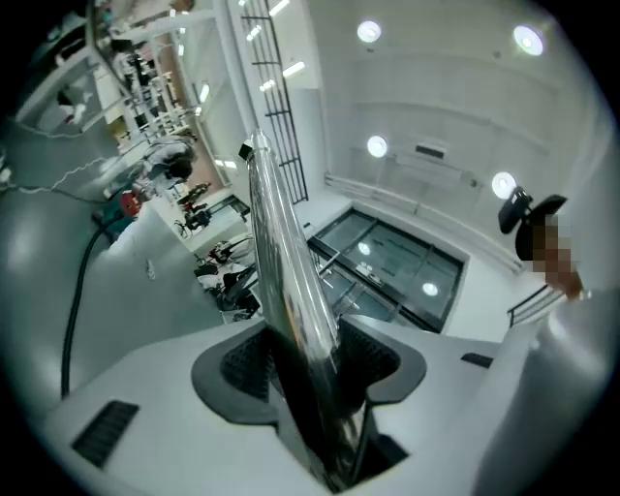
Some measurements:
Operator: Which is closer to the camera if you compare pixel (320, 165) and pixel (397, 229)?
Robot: pixel (397, 229)
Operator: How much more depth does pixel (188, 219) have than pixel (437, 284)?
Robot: 1.38 meters
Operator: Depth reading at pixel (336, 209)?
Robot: 4.32 meters
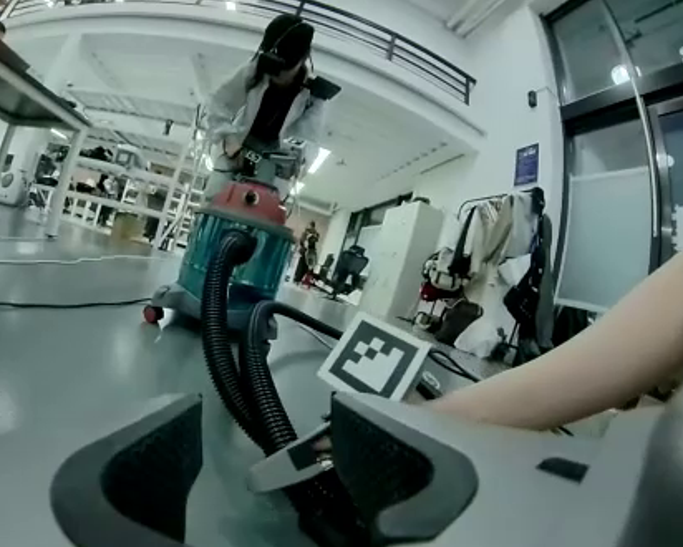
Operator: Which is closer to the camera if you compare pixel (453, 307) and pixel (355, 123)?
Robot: pixel (453, 307)
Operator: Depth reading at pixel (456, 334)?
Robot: 2.12 meters
